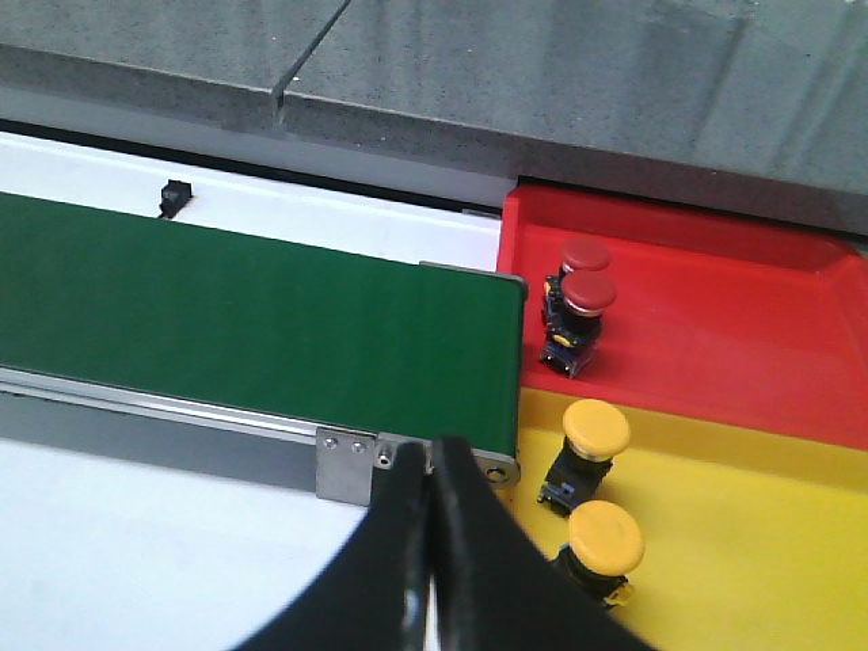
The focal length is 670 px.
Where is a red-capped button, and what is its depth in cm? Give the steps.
Position in the image: (583, 251)
Edge pixels: (562, 252), (609, 252)
Size in the image = 609 - 562 = 47 px
True size ≈ 3.6 cm
Distance from the camera = focal length · true size / size in the image = 670 · 3.6 / 47 = 51.3 cm
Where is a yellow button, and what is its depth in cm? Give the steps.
Position in the image: (606, 543)
Edge pixels: (606, 502), (606, 575)
Size in the image = 575 - 502 = 73 px
True size ≈ 3.6 cm
Distance from the camera = focal length · true size / size in the image = 670 · 3.6 / 73 = 33.0 cm
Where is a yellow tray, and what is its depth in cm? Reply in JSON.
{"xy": [752, 516], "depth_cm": 43.1}
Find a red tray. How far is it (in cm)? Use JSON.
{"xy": [737, 322], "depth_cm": 57.0}
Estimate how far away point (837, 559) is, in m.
0.414
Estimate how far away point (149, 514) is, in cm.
39.1
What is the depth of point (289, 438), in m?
0.376
